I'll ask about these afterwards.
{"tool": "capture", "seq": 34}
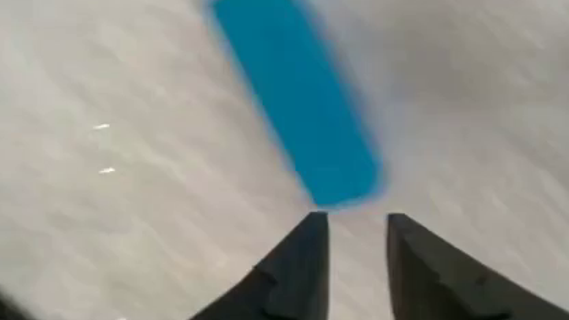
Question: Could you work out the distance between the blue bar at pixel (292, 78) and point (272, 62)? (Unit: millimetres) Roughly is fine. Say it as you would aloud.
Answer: Eight millimetres

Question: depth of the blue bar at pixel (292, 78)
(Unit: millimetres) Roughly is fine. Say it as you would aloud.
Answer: One hundred forty-six millimetres

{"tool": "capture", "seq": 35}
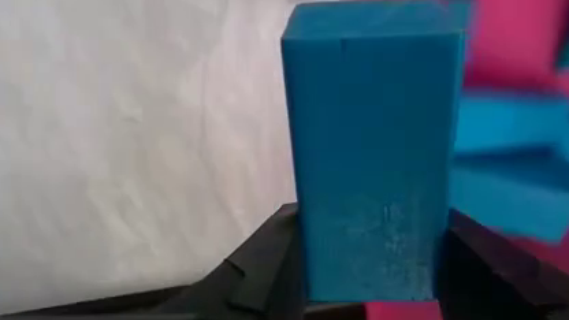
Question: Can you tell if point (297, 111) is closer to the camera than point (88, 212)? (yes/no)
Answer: Yes

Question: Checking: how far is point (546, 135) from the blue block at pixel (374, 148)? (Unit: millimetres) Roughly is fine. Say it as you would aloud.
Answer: One hundred fifty-eight millimetres

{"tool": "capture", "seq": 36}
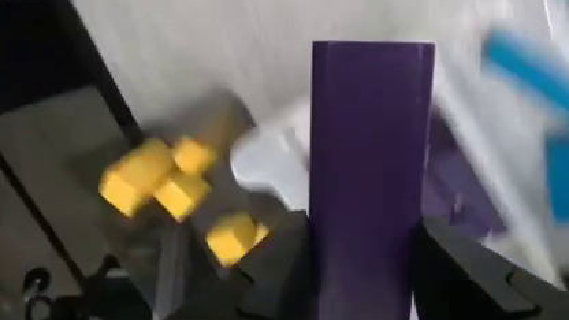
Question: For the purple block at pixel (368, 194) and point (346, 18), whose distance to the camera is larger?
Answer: Point (346, 18)

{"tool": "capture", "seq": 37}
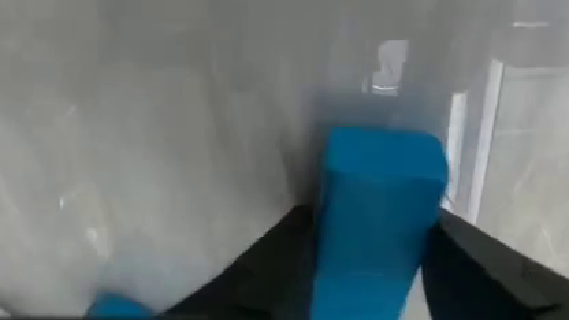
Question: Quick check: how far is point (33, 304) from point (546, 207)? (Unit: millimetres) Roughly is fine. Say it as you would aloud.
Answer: One hundred forty-nine millimetres

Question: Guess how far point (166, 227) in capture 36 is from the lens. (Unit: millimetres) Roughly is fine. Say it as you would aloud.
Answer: Four hundred twenty-seven millimetres

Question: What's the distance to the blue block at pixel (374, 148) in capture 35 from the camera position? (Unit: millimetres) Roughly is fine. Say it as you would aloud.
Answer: Seventy-six millimetres

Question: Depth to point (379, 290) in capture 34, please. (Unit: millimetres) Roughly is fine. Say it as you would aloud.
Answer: One hundred seventy-six millimetres

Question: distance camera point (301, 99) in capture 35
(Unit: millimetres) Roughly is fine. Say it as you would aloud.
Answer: Seventy-three millimetres

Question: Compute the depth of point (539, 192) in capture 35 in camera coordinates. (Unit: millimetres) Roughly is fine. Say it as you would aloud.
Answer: One hundred eighty-one millimetres

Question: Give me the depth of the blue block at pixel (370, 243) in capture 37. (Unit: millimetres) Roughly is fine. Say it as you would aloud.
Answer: Ninety-three millimetres

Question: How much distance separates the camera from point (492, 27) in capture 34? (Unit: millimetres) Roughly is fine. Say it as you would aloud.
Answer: One hundred fourteen millimetres

